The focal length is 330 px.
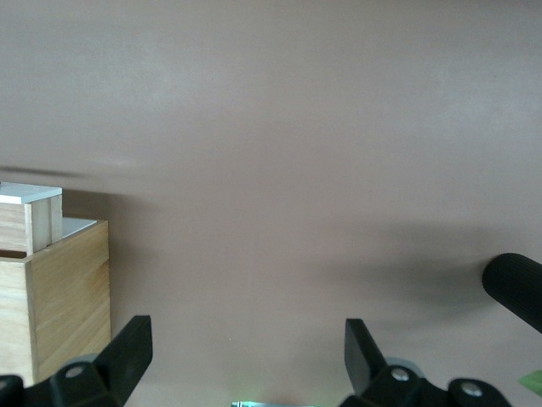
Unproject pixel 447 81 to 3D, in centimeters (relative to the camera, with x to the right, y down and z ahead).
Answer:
(29.3, -20.3, 54.2)

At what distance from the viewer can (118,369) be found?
11.9cm

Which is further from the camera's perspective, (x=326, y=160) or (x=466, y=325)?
(x=466, y=325)

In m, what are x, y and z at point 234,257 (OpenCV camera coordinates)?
(-0.067, 0.100, 0.609)

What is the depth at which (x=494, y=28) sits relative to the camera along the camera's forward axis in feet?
1.725

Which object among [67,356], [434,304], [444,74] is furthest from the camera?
[434,304]

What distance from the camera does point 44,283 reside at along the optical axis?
0.429 metres

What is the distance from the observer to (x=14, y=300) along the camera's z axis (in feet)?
1.318

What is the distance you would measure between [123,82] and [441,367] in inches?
31.55

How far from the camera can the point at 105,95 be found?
1.800 feet

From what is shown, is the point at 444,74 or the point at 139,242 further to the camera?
the point at 139,242

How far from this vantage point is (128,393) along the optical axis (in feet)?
0.409

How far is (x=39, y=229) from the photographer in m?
0.425

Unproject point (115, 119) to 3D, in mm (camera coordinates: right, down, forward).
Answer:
(-263, -142, 556)

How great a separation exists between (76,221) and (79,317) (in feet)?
0.519

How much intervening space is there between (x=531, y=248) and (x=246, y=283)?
536mm

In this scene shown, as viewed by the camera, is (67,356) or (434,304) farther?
(434,304)

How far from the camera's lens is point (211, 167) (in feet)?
1.878

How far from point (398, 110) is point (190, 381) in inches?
25.80

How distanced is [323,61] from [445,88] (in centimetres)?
21.0

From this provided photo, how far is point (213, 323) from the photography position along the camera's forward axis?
63.8 cm

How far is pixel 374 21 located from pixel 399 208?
1.027 feet

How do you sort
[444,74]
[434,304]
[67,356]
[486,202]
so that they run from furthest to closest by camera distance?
[434,304] > [486,202] > [444,74] > [67,356]
